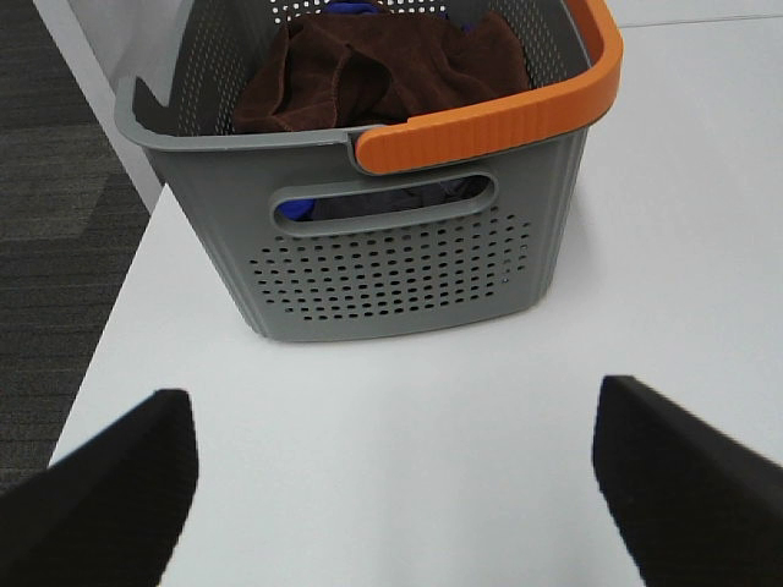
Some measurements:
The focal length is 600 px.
The distance from the camera to the towel at pixel column 381, row 67 is 465 millimeters.
From the end effector fingertips to the grey perforated basket at pixel column 404, row 262 it is 244 millimeters.
In the end effector frame, the vertical misalignment between the approach axis and the towel at pixel column 381, row 67 is 50 millimeters up.
